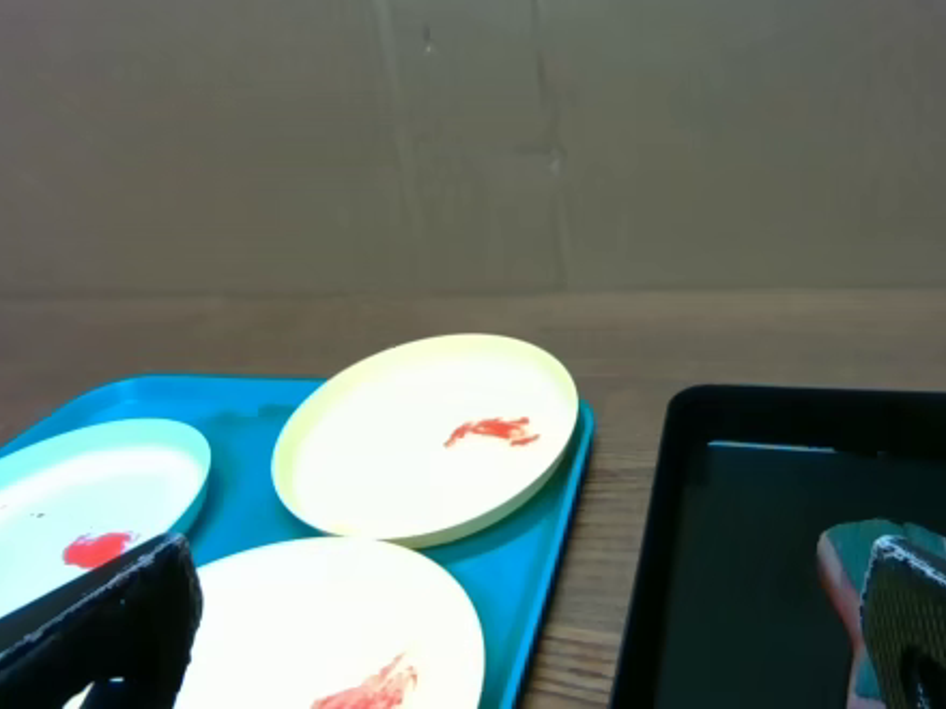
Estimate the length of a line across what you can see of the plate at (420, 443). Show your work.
Real size ≈ 18.2 cm
Opposite edges: (273, 480), (578, 404)
Size in pixels = √((578 - 273)² + (480 - 404)²) = 314 px
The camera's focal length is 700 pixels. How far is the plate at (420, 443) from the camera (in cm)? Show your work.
Distance from the camera = focal length · real size / size in pixels = 700 · 18.2 / 314 = 40.6 cm
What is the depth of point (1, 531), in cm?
41.5
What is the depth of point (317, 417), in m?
0.451
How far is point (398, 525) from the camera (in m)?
0.374
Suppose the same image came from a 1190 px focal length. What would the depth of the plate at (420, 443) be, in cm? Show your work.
Distance from the camera = focal length · real size / size in pixels = 1190 · 18.2 / 314 = 69.0 cm
